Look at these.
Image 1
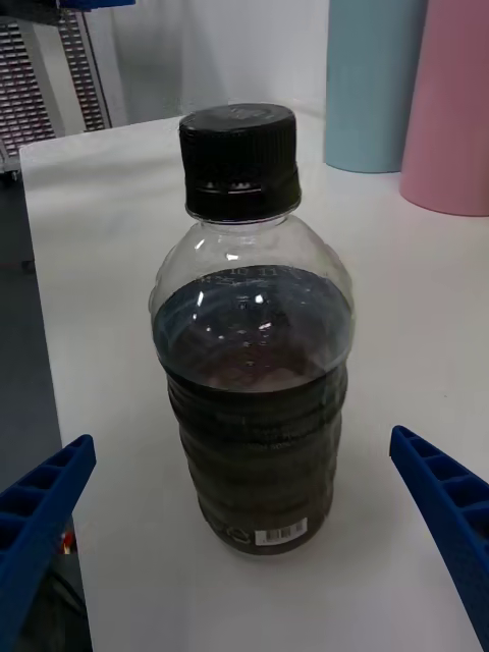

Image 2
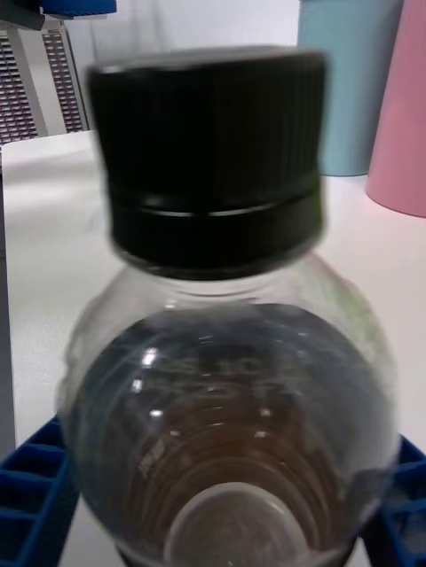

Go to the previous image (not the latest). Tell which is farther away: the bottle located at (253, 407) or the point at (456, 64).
The point at (456, 64) is the more distant one.
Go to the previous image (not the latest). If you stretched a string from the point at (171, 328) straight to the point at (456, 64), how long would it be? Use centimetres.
Roughly 44.0 cm.
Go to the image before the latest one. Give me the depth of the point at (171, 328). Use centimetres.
Its depth is about 12.0 cm.
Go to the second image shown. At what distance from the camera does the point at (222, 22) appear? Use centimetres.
I'd say 91.2 cm.
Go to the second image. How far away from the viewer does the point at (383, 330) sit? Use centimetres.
About 26.6 cm.
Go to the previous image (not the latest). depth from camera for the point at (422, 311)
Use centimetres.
Around 32.8 cm.
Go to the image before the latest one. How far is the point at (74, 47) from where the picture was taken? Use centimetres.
Approximately 226.7 cm.
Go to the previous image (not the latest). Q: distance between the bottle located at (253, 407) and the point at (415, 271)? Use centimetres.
Somewhere around 31.1 cm.
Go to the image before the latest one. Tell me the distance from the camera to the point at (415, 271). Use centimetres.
37.5 cm from the camera.
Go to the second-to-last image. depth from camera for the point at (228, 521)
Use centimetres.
16.9 cm.
